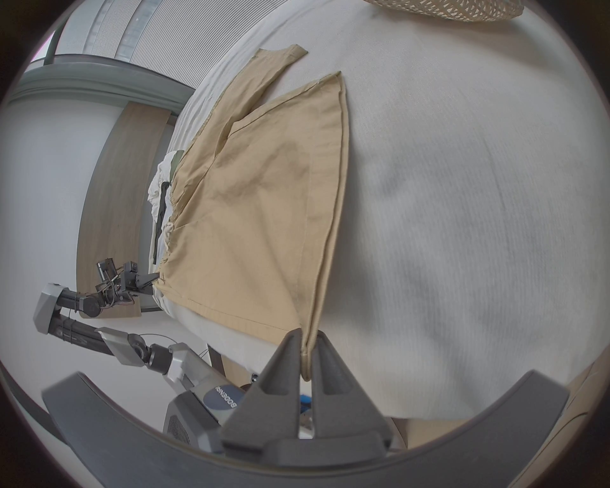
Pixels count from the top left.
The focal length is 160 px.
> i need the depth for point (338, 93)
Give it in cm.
11.6
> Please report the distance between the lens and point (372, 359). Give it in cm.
10.2
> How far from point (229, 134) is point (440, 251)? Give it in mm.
294
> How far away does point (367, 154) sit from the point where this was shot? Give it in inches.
4.3
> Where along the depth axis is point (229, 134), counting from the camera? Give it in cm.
21.2
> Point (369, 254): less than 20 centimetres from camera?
yep
